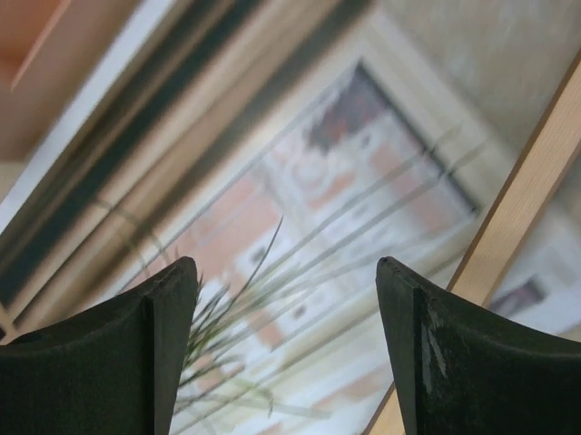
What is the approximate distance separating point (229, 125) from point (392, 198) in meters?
0.109

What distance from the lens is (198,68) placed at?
25.0 centimetres

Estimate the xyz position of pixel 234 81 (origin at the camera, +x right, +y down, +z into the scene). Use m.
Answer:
(-0.034, -0.083, 0.241)

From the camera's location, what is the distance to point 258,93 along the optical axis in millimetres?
235

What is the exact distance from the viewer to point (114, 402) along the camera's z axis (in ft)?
0.258

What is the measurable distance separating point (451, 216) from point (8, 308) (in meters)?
0.388

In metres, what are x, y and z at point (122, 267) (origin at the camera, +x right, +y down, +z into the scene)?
(-0.126, 0.038, 0.294)

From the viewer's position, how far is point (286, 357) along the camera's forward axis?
0.810 ft

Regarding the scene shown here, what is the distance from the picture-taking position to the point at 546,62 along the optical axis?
0.179m

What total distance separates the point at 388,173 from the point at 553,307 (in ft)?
0.336

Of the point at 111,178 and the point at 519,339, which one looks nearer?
the point at 519,339

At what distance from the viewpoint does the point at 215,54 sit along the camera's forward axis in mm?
245

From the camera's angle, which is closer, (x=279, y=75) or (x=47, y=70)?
(x=279, y=75)

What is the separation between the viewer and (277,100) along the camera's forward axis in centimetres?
23.0

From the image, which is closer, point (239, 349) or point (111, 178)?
point (239, 349)

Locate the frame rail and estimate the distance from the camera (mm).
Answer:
[552, 172], 181 mm

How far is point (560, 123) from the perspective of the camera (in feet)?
0.587

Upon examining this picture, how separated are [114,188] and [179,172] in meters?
0.061
